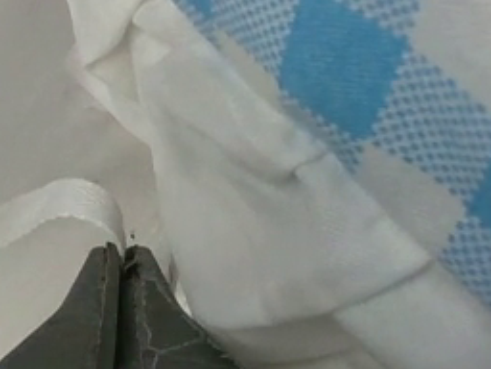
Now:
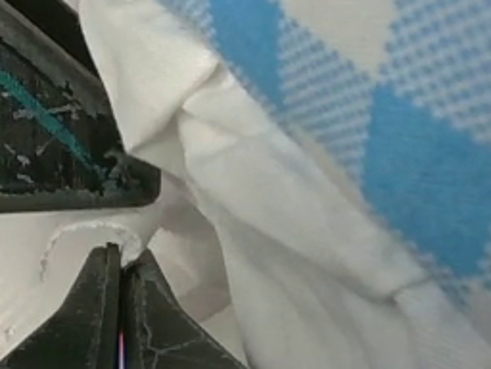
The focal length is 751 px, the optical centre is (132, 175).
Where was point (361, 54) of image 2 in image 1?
out of view
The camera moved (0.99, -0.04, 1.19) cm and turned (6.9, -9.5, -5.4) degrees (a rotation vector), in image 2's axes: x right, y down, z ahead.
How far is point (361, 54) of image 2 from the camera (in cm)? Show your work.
Same point in image 1: out of view, so can't triangulate
Depth by eye ≈ 4.8 cm
